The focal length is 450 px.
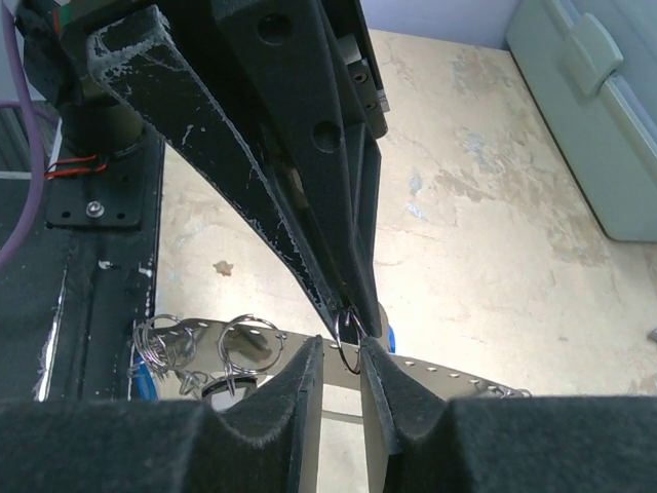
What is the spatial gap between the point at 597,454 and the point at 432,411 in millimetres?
52

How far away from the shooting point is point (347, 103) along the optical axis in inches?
5.84

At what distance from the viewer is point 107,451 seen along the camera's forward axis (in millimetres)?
32

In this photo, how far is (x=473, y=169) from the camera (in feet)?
1.718

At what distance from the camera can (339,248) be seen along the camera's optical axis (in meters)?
0.144

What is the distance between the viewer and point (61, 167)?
15.22 inches

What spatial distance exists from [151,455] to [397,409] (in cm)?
5.8

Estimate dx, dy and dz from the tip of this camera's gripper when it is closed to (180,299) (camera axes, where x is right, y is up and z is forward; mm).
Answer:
(-123, -14, 212)

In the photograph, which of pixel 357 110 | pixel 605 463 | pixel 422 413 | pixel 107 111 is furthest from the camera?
pixel 107 111

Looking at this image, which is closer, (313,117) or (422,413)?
(422,413)

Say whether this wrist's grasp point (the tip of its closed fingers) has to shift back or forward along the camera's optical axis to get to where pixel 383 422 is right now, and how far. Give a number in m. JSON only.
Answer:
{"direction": "back", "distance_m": 0.068}

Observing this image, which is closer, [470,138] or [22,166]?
[22,166]

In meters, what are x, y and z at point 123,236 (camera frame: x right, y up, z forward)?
(-0.168, 0.008, 0.373)

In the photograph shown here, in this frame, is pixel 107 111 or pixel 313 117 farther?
pixel 107 111

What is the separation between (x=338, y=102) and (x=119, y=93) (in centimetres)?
5.3

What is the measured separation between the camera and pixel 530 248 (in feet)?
1.560

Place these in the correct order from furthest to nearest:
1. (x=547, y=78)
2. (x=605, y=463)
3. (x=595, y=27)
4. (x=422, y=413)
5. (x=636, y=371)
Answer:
(x=547, y=78), (x=595, y=27), (x=636, y=371), (x=422, y=413), (x=605, y=463)

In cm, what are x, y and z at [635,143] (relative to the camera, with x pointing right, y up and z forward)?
(32.6, 11.0, 45.6)

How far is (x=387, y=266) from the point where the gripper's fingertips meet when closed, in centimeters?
27.8

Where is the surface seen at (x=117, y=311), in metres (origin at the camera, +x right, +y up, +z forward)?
(-0.158, -0.049, 0.341)

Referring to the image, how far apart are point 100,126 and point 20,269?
127 mm

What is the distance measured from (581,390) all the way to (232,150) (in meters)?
0.406

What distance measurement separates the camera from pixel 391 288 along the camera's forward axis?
0.409 meters

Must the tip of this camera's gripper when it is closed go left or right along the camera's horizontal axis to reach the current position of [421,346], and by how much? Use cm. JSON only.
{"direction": "right", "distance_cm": 7.6}

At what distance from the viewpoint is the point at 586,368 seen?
1.343 feet

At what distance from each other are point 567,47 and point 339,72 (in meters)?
0.542

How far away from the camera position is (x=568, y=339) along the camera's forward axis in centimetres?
42.2
